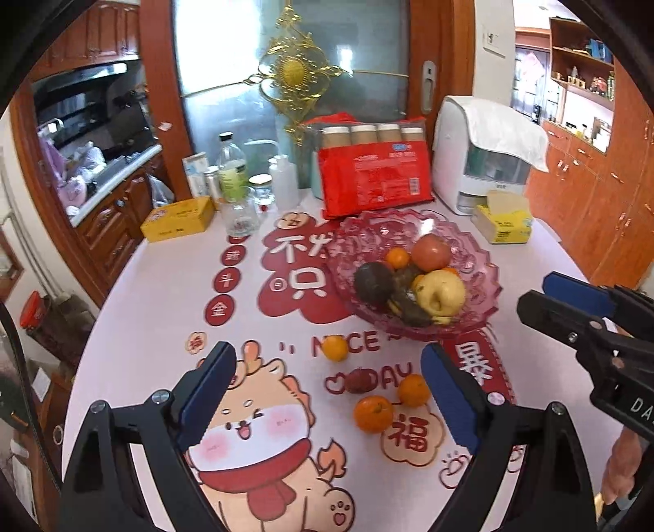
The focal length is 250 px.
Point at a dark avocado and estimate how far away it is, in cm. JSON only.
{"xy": [373, 278], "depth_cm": 31.5}
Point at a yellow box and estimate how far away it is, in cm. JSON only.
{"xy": [189, 217], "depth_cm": 51.1}
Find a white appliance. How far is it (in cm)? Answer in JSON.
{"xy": [487, 146], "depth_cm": 38.7}
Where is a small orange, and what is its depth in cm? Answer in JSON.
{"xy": [373, 412], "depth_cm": 23.2}
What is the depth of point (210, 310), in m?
0.38
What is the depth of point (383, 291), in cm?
31.9
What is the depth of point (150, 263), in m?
0.47
